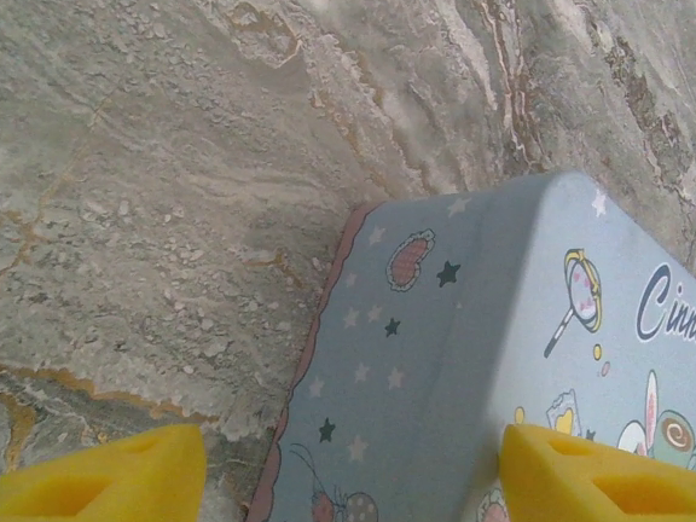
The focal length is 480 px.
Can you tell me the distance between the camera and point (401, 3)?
0.172m

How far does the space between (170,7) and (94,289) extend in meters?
0.077

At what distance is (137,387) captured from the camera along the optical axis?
124 mm

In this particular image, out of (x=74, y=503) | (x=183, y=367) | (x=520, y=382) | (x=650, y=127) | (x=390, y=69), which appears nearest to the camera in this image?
(x=74, y=503)

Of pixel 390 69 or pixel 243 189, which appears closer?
pixel 243 189

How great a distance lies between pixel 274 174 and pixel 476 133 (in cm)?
9.5

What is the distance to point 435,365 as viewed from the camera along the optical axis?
0.106 m

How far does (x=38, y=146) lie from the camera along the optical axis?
0.361ft

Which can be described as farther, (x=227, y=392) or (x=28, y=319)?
(x=227, y=392)

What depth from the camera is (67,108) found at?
4.46 inches

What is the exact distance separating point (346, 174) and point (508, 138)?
0.293ft

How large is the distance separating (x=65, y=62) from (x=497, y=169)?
0.161m

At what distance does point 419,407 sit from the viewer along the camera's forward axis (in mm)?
105

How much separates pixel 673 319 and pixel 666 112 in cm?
22.3

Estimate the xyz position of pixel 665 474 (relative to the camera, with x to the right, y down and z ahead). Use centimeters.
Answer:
(4.7, 3.2, 6.9)

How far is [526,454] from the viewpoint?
80 mm

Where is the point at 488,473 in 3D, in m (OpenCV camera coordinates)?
(0.028, 0.042, 0.092)

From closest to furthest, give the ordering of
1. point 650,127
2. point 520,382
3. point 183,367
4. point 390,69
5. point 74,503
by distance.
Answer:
point 74,503, point 520,382, point 183,367, point 390,69, point 650,127

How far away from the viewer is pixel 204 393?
0.134 meters

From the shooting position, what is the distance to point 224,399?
0.138 m

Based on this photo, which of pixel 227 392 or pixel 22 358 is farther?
pixel 227 392

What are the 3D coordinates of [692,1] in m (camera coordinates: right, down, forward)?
(0.225, -0.169, 0.312)
